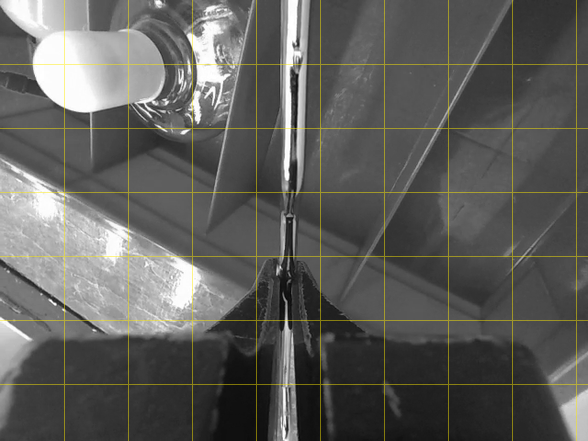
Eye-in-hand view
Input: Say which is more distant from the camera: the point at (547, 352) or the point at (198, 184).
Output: point at (198, 184)
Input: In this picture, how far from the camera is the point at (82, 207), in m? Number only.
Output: 0.194
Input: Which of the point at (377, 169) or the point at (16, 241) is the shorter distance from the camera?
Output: point at (377, 169)
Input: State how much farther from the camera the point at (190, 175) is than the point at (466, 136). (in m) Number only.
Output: 0.056
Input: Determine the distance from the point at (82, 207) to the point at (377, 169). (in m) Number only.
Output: 0.165
